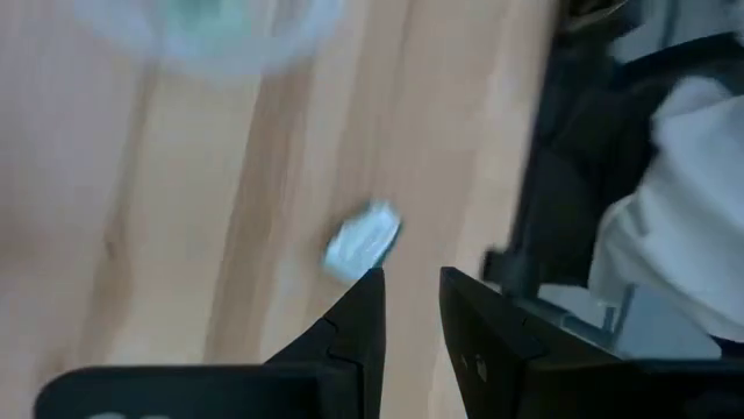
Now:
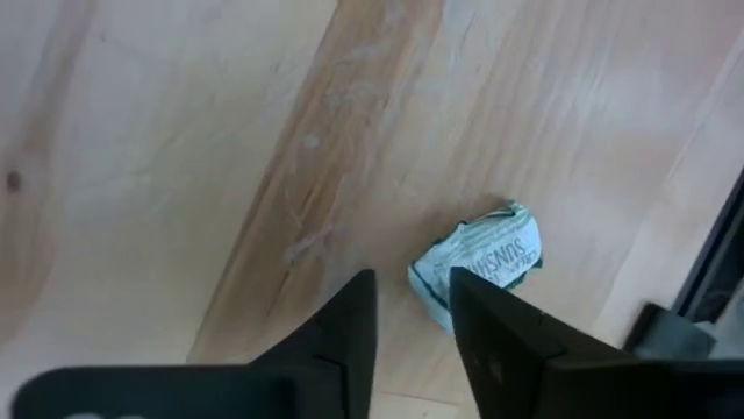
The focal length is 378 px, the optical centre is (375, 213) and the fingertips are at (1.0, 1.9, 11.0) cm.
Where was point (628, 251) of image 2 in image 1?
[461, 218]
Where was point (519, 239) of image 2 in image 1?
[381, 223]
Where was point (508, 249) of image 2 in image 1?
[374, 227]
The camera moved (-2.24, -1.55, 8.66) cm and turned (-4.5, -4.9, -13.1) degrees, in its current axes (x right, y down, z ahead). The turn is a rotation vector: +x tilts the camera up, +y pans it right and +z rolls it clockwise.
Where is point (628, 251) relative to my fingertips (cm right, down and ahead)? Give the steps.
In image 1: (461, 218)
Lens distortion: small
Corrected for the turn = (461, 218) rotated by (4.5, 4.9, 13.1) degrees = (495, 212)
Parallax in x = 495 - 628 = -133 px
Pixels from centre = 495 - 375 = 120 px
Depth = (focal length · move right - pixels from centre · move ahead) / parallax = (378 · (-2.24) - 120 · 8.66) / (-133) = (-846.72 - 1039.2) / (-133) = -1885.92 / (-133) = 14.2 cm
Right of the camera = (x - centre x) · depth / focal length = (628 - 375) · 14.2 / 378 = 9.5 cm
Down from the camera = (y - centre y) · depth / focal length = (251 - 213) · 14.2 / 378 = 1.4 cm
Offset = (right, down, depth) - fingertips = (9.5, 1.4, 14.2) - (1.0, 1.9, 11.0) = (8.5, -0.5, 3.2) cm
Would closing now pinch that exact spot? no
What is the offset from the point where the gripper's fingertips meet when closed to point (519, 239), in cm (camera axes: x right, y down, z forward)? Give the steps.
In image 1: (381, 223)
Lens distortion: small
Corrected for the turn = (381, 223) rotated by (4.5, 4.9, 13.1) degrees = (414, 198)
Parallax in x = 414 - 519 = -105 px
Pixels from centre = 414 - 375 = 39 px
Depth = (focal length · move right - pixels from centre · move ahead) / parallax = (378 · (-2.24) - 39 · 8.66) / (-105) = (-846.72 - 337.74) / (-105) = -1184.46 / (-105) = 11.3 cm
Right of the camera = (x - centre x) · depth / focal length = (519 - 375) · 11.3 / 378 = 4.3 cm
Down from the camera = (y - centre y) · depth / focal length = (239 - 213) · 11.3 / 378 = 0.8 cm
Offset = (right, down, depth) - fingertips = (4.3, 0.8, 11.3) - (1.0, 1.9, 11.0) = (3.3, -1.1, 0.3) cm
Would closing now pinch that exact spot? maybe
